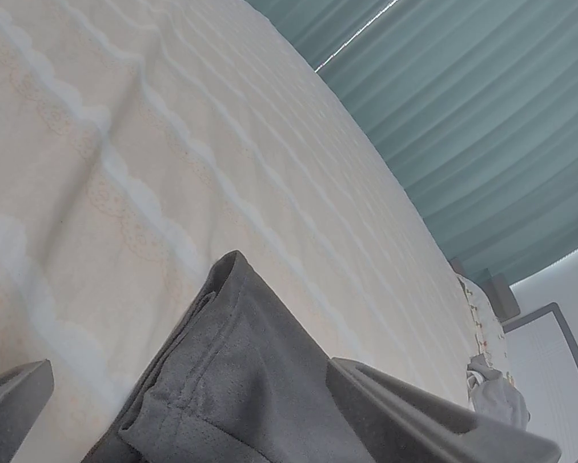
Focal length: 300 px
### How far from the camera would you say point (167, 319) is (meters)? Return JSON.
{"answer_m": 0.125}

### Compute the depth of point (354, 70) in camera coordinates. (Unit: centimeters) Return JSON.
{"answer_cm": 144.4}

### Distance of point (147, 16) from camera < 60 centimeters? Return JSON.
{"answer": true}

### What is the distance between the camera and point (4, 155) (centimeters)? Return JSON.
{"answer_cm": 8.3}

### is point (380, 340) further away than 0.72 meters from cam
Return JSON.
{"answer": false}

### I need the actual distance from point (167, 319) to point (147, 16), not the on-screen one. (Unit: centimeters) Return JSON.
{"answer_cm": 32.4}

